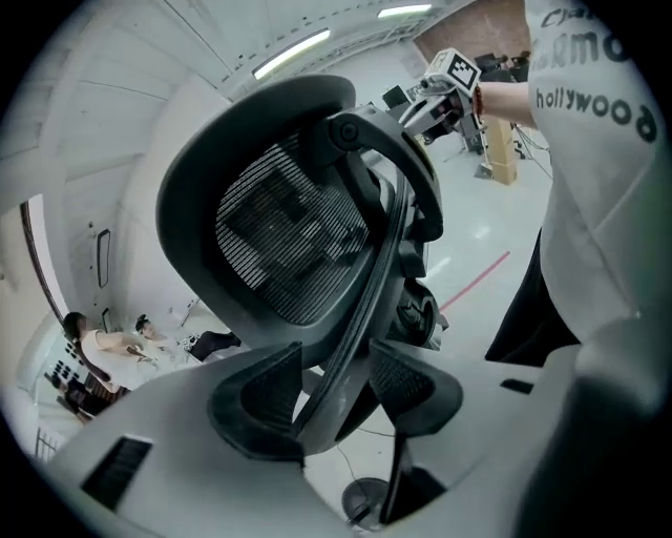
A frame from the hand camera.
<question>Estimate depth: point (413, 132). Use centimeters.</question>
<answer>21.3 cm.</answer>
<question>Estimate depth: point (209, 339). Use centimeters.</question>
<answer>144.8 cm.</answer>
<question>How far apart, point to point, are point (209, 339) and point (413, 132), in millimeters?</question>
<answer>2294 mm.</answer>
